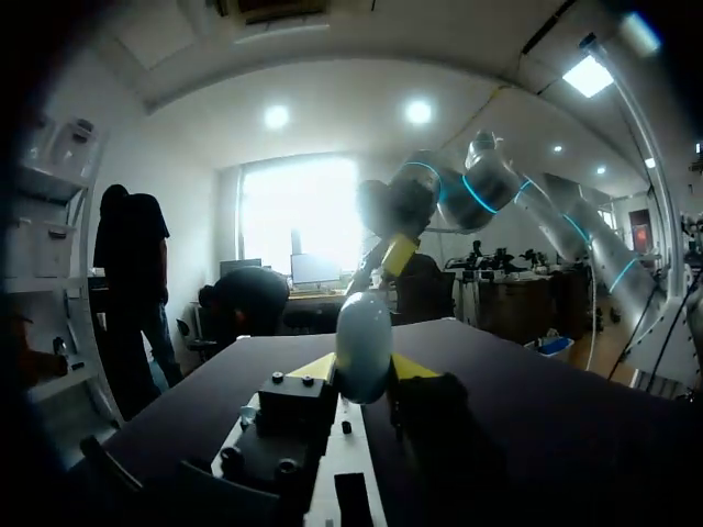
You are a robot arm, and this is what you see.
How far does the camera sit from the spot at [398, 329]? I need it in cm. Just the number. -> 64.2
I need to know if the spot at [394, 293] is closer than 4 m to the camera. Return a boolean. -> true
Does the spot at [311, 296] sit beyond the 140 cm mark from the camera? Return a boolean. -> true
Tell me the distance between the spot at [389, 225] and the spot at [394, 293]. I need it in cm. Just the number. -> 186.7
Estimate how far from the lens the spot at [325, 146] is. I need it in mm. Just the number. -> 2552
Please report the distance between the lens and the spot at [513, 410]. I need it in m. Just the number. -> 0.193
